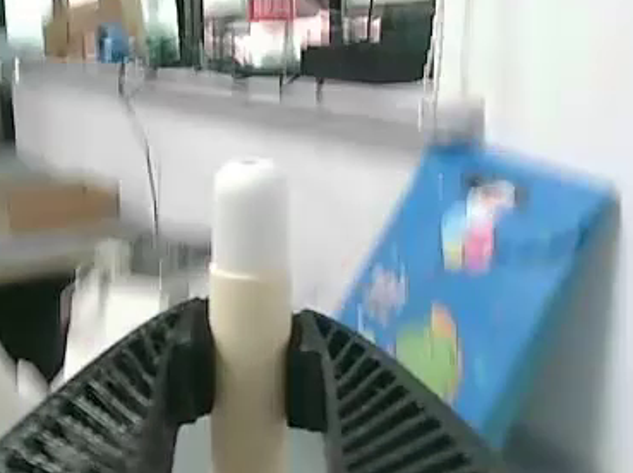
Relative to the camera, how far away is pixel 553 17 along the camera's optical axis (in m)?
0.579

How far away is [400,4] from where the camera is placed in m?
0.977

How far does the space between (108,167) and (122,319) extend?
122.8 centimetres

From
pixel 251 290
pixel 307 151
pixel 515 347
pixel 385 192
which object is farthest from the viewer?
pixel 307 151

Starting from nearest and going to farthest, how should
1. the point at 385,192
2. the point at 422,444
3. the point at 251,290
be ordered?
the point at 422,444
the point at 251,290
the point at 385,192

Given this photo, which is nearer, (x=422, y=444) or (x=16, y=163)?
(x=422, y=444)

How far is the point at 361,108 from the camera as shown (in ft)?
2.409

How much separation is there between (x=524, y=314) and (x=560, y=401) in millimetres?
109

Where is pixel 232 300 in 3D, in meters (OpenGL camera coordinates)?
(-0.013, -0.010, -0.123)

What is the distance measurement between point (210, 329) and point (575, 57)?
1.673 feet

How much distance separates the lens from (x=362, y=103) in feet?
2.422

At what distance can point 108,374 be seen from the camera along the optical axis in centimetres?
10.8

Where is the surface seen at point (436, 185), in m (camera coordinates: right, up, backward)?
(0.104, 0.044, -0.666)

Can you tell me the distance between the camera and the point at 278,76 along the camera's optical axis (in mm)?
913

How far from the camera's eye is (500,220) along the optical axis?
0.604 metres

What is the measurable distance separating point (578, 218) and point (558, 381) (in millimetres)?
144

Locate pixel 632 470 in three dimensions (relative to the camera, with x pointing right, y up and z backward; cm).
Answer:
(22.8, -16.9, -58.2)

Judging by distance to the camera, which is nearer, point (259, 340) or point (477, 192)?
point (259, 340)

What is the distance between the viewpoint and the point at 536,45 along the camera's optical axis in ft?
1.958

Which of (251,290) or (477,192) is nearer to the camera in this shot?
(251,290)

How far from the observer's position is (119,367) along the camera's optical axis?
0.110 m

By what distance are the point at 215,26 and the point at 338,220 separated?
2.771 ft

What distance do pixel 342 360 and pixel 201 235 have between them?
3.316 feet
